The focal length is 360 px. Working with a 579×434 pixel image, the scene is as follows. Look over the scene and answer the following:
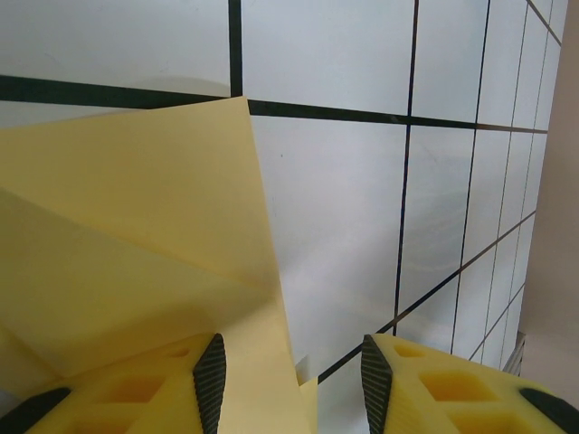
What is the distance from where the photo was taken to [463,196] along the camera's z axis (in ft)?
0.776

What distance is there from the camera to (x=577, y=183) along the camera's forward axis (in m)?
0.477

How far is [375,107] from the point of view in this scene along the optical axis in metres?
0.141

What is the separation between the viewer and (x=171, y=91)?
7.8cm

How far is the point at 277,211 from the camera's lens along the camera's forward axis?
108 mm

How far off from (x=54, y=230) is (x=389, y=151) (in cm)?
12.7

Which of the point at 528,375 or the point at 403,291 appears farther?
the point at 528,375

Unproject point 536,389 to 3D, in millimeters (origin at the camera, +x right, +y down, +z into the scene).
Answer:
(45, 31, 64)

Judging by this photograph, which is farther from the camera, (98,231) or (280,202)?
(280,202)

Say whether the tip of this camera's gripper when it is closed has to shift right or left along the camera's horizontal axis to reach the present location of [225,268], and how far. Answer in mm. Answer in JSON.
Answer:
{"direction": "left", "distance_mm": 18}

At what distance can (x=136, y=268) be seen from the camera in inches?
3.09

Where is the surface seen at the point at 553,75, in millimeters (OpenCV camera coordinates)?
(308, -167, 412)

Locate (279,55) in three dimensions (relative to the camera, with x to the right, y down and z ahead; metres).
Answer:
(-0.002, -0.046, 0.100)

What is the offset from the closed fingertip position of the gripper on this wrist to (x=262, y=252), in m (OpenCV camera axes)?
(-0.009, -0.024, 0.012)

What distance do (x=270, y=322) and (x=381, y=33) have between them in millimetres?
114

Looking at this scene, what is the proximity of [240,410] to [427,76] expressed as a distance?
0.162m

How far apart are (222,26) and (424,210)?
0.474 feet

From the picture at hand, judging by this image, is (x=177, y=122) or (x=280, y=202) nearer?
(x=177, y=122)

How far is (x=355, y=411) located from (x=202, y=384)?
0.381 ft

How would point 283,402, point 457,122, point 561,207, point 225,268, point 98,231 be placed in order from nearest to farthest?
point 98,231 < point 225,268 < point 283,402 < point 457,122 < point 561,207

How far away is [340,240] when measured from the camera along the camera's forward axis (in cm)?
13.6

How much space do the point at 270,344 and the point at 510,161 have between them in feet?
1.009

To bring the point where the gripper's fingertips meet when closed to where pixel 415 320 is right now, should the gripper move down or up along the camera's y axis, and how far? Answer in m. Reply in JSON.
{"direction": "down", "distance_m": 0.024}

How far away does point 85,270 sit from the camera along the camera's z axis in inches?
2.79

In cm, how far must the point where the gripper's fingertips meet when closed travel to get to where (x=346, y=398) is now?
8.3

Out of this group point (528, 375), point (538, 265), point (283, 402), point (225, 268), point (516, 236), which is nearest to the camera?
point (225, 268)

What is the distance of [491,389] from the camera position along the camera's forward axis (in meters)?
0.064
